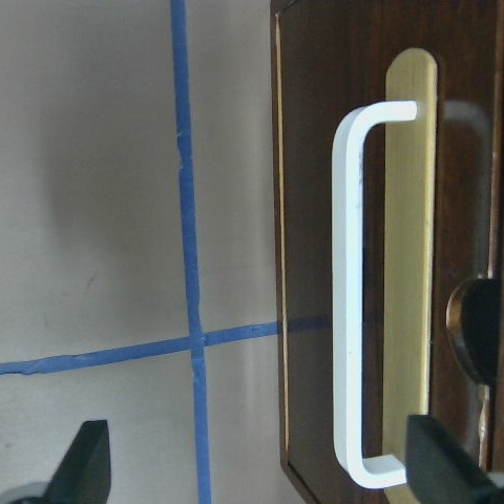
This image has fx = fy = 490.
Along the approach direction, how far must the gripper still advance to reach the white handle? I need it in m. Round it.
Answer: 0.05
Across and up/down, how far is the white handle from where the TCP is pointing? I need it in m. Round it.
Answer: 0.06 to the right and 0.04 down
